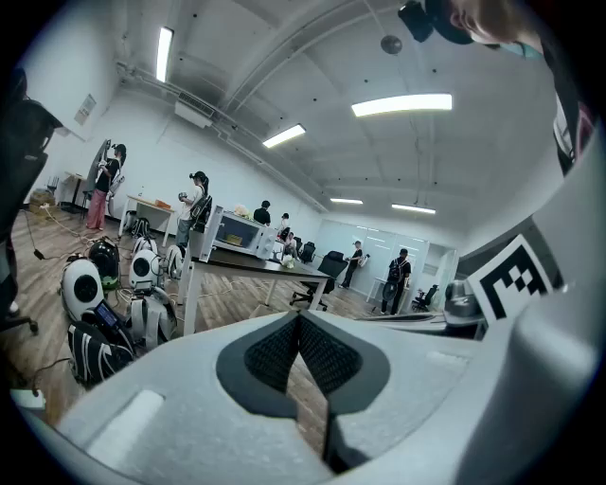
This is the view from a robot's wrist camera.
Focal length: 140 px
Is the separation between the surface at (x=236, y=290) and the camera under 0.89 m?

no

Depth to the surface at (x=408, y=294), please. Measure in metres. No need to be exact. Number only.

3.8

Please tell me the depth of the surface at (x=414, y=137) as seen from the camera. Measure in metres. No need to be exact. Number only.

2.2

What's the distance to the surface at (x=329, y=238) from the camera position? Measure in metres. No need to be exact. Number only.

6.0

